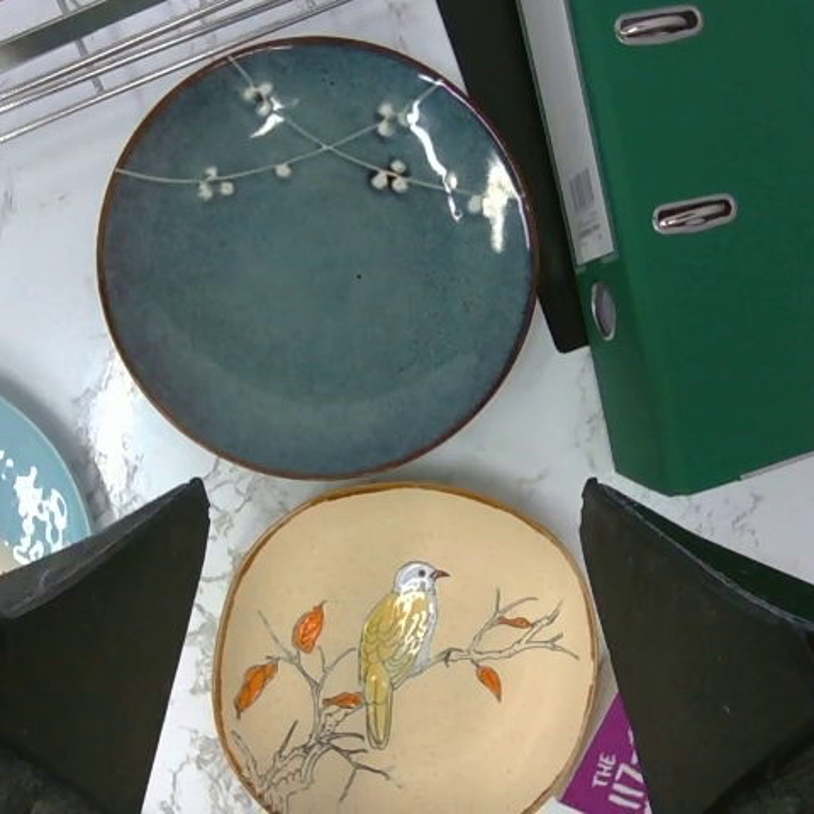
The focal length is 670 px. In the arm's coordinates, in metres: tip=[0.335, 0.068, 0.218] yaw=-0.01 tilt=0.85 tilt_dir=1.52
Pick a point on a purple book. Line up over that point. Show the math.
Purple book: pixel (609, 780)
Going straight down, the gripper lands at: (377, 443)
Gap right in the image ≈ 0.122 m
Gap up in the image ≈ -0.181 m
Image right, in the arm's axes = (cos(yaw), sin(yaw)) = (cos(-0.01), sin(-0.01)) = (1.000, -0.010)
Image up, in the arm's axes = (-sin(yaw), cos(yaw)) = (0.010, 1.000)
Move = gap right × image right + gap up × image up = 0.122 × (1.000, -0.010) + (-0.181) × (0.010, 1.000) = (0.120, -0.182) m
Goal = tip + move = (0.335, 0.068) + (0.120, -0.182) = (0.455, -0.114) m
Distance to move = √(0.120² + (-0.182)²) = 0.218 m
Lined up before moving (within 0.02 m)? 0.218 ≥ 0.02, so no
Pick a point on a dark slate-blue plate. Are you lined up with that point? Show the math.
Dark slate-blue plate: pixel (319, 253)
Going straight down, the gripper lands at: (377, 443)
Gap right in the image ≈ -0.029 m
Gap up in the image ≈ 0.097 m
Image right, in the arm's axes = (cos(yaw), sin(yaw)) = (cos(-0.01), sin(-0.01)) = (1.000, -0.010)
Image up, in the arm's axes = (-sin(yaw), cos(yaw)) = (0.010, 1.000)
Move = gap right × image right + gap up × image up = -0.029 × (1.000, -0.010) + 0.097 × (0.010, 1.000) = (-0.028, 0.097) m
Goal = tip + move = (0.335, 0.068) + (-0.028, 0.097) = (0.307, 0.165) m
Distance to move = √((-0.028)² + 0.097²) = 0.101 m
Lined up (within 0.02 m)? 0.101 ≥ 0.02, so no
